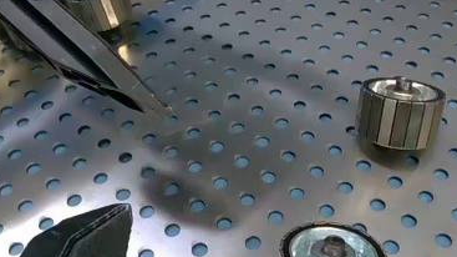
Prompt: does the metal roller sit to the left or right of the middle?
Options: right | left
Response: right

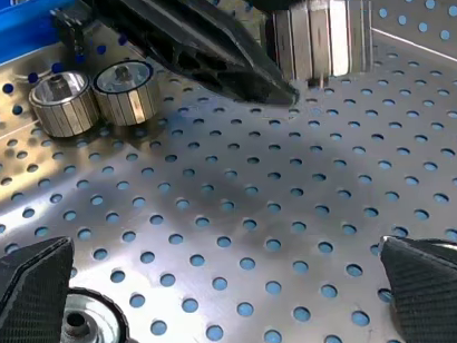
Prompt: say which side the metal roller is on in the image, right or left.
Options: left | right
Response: left

